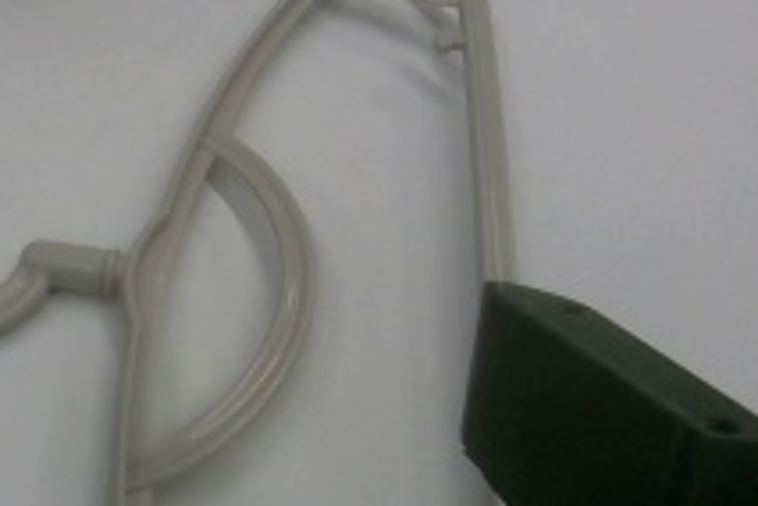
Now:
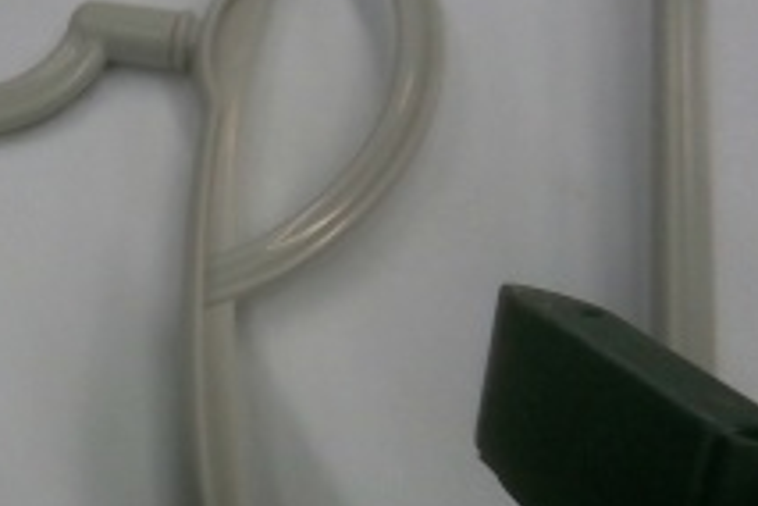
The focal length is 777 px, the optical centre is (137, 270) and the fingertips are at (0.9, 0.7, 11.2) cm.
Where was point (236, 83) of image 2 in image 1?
[156, 304]
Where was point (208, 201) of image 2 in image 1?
[131, 404]
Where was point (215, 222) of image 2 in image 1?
[138, 422]
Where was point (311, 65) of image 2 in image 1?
[216, 290]
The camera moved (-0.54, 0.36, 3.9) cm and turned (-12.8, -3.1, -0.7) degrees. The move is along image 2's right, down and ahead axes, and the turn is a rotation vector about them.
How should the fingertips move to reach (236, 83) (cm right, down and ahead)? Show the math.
In image 1: (156, 304)
Lens distortion: small
With the camera's turn undone = (156, 304) rotated by (12.8, 3.1, 0.7) degrees = (200, 129)
Disparity in y = 129 - 83 = 46 px
Pixels from centre = 129 - 270 = -141 px
Depth = (focal length · move down - pixels from centre · move ahead) / disparity = (777 · 0.36 - (-141) · 3.9) / 46 = (279.72 - (-549.9)) / 46 = 829.62 / 46 = 18.0 cm
Right of the camera = (x - centre x) · depth / focal length = (236 - 137) · 18.0 / 777 = 2.3 cm
Down from the camera = (y - centre y) · depth / focal length = (83 - 270) · 18.0 / 777 = -4.3 cm
From the fingertips = (right, down, depth) - fingertips = (2.3, -4.3, 18.0) - (0.9, 0.7, 11.2) = (1.4, -5.0, 6.8) cm
If I closed now, would that point be between the fingertips? no
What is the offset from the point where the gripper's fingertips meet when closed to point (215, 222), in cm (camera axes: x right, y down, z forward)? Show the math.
In image 1: (138, 422)
Lens distortion: small
With the camera's turn undone = (138, 422) rotated by (12.8, 3.1, 0.7) degrees = (179, 247)
Disparity in x = 179 - 215 = -36 px
Pixels from centre = 179 - 137 = 42 px
Depth = (focal length · move right - pixels from centre · move ahead) / disparity = (777 · (-0.54) - 42 · 3.9) / (-36) = (-419.58 - 163.8) / (-36) = -583.38 / (-36) = 16.2 cm
Right of the camera = (x - centre x) · depth / focal length = (215 - 137) · 16.2 / 777 = 1.6 cm
Down from the camera = (y - centre y) · depth / focal length = (222 - 270) · 16.2 / 777 = -1.0 cm
From the fingertips = (right, down, depth) - fingertips = (1.6, -1.0, 16.2) - (0.9, 0.7, 11.2) = (0.7, -1.7, 5.0) cm
If I closed now, would that point be between the fingertips? no
